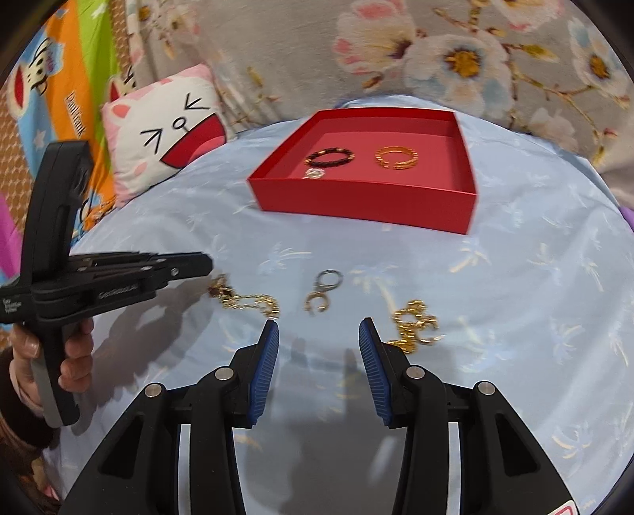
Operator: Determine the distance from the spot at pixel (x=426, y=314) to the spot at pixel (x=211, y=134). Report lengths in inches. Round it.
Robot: It's about 24 inches.
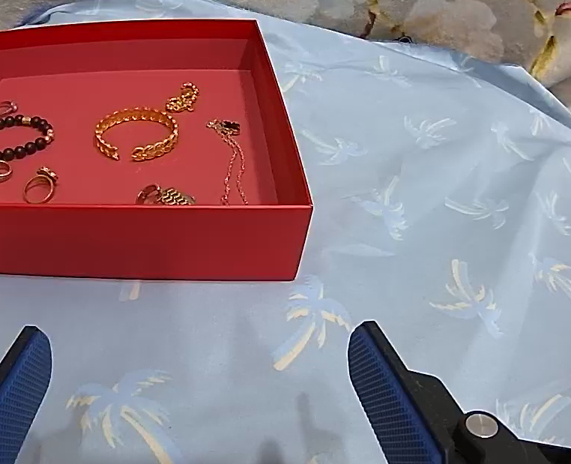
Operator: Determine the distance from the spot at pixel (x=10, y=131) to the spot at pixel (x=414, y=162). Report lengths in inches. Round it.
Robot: It's about 12 inches.
